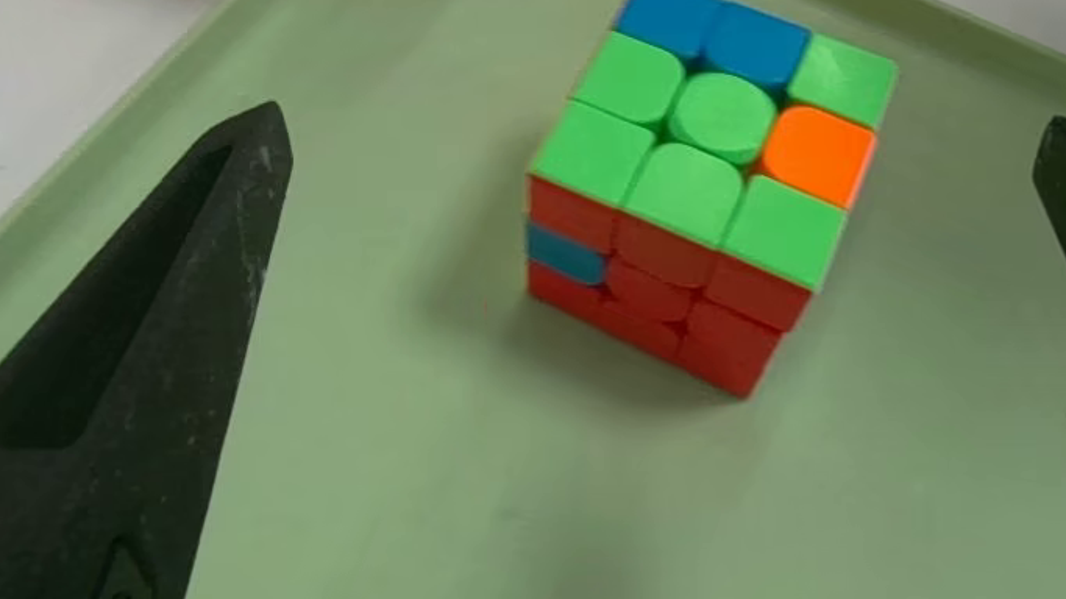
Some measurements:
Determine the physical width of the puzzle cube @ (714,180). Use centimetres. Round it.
Approx. 5 cm.
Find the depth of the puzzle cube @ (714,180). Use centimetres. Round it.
Approx. 18 cm.
